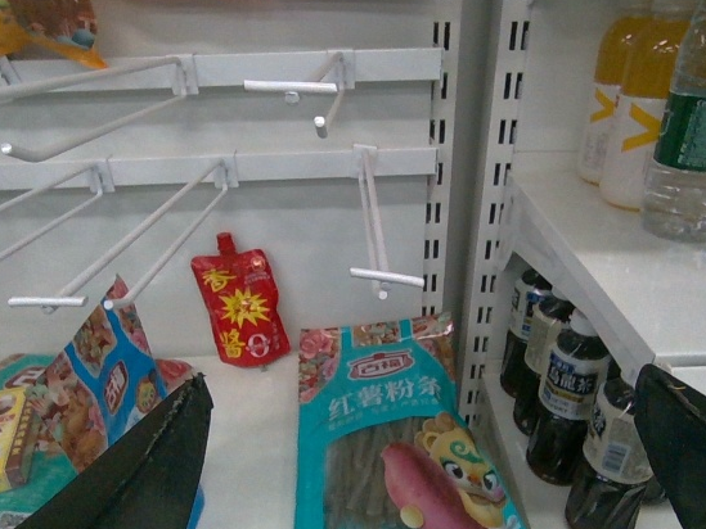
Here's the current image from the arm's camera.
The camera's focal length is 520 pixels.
How far from the camera would you say pixel x=454, y=28 is (centimeters)? Answer: 53.0
Between pixel x=701, y=144 and pixel x=324, y=25, which is at greater depth? Answer: pixel x=324, y=25
Where along the depth axis is pixel x=432, y=180, counting from the camera (centimeters)? Answer: 60.5
Verify: pixel x=641, y=244 has smaller depth from the camera than pixel x=454, y=80. Write 1 for yes and 0 for no. Answer: 1
